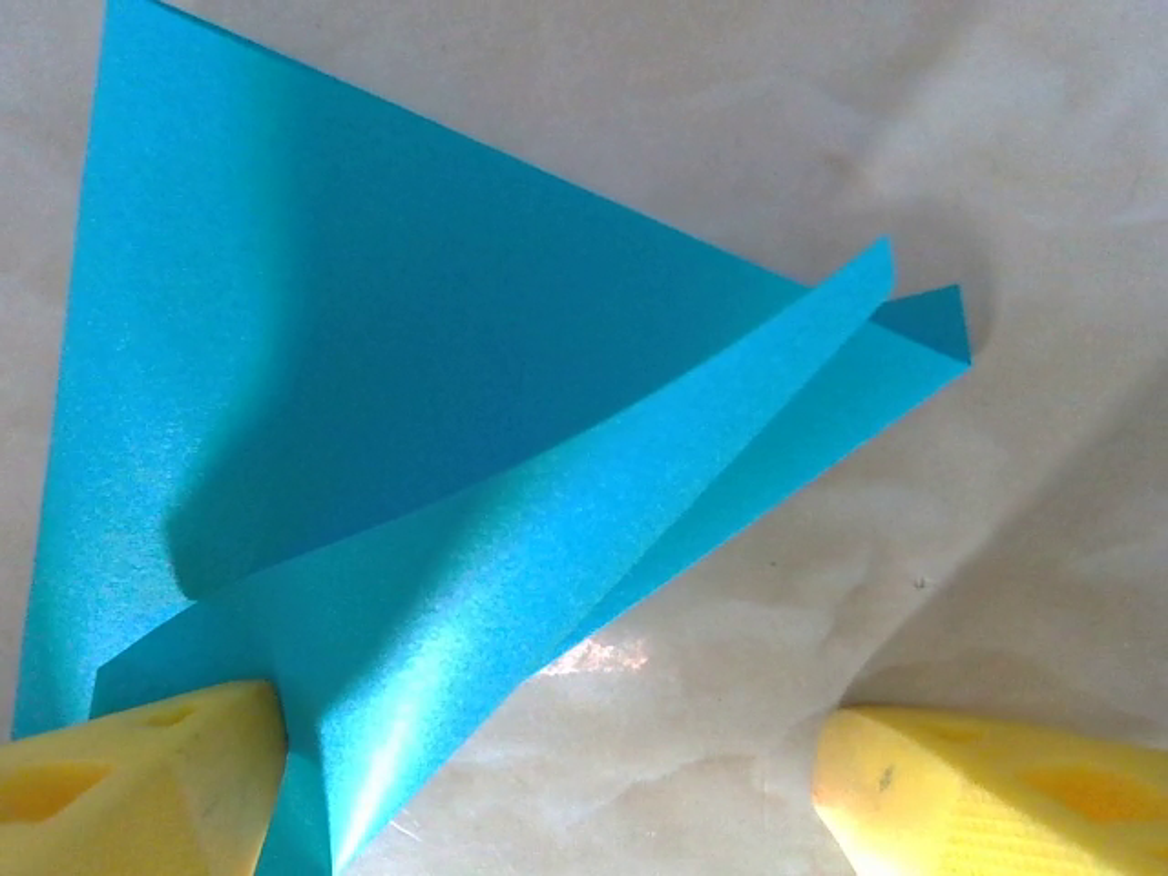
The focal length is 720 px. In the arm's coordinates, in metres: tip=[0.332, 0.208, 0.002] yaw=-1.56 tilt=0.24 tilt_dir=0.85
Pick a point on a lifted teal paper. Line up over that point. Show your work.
Lifted teal paper: pixel (365, 365)
Where the gripper would land: (589, 716)
Gap right in the image ≈ -0.022 m
Gap up in the image ≈ 0.047 m
Image right, in the arm's axes = (cos(yaw), sin(yaw)) = (cos(-1.56), sin(-1.56)) = (0.011, -1.000)
Image up, in the arm's axes = (-sin(yaw), cos(yaw)) = (1.000, 0.011)
Move = gap right * image right + gap up * image up = -0.022 * (0.011, -1.000) + 0.047 * (1.000, 0.011) = (0.047, 0.023) m
Target = tip + move = (0.332, 0.208) + (0.047, 0.023) = (0.379, 0.231) m
Distance to move = sqrt(0.047^2 + 0.023^2) = 0.052 m
Lined up before moving (within 0.02 m)? 0.052 >= 0.02, so no
